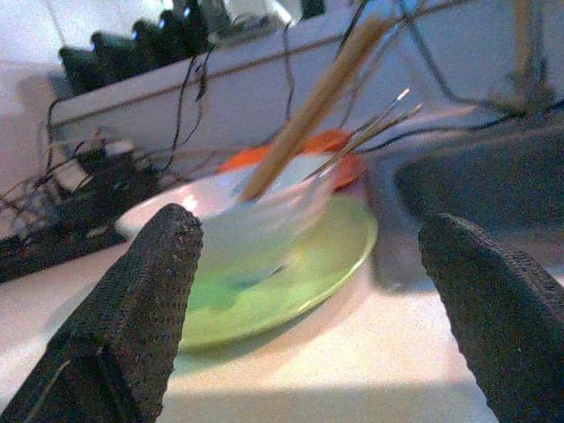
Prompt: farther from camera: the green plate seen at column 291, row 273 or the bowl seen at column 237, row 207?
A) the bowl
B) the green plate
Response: B

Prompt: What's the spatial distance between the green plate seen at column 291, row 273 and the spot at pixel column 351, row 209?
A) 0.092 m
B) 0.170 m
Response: A

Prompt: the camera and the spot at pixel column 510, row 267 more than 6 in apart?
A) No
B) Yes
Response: A

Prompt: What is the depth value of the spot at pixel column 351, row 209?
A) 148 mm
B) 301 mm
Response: B

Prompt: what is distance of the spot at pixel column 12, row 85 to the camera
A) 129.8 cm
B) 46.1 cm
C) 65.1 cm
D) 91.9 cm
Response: C

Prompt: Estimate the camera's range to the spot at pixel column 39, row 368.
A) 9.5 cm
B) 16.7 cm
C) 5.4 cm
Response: C

